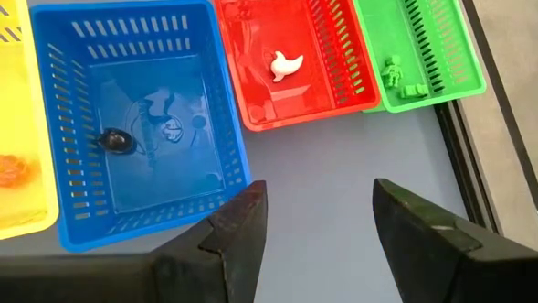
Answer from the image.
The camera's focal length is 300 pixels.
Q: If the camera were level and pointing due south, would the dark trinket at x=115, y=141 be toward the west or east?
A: east
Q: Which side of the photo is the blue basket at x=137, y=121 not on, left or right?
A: right
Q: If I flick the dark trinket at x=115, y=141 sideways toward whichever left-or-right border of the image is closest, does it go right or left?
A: left
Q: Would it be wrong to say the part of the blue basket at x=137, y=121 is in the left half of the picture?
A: no
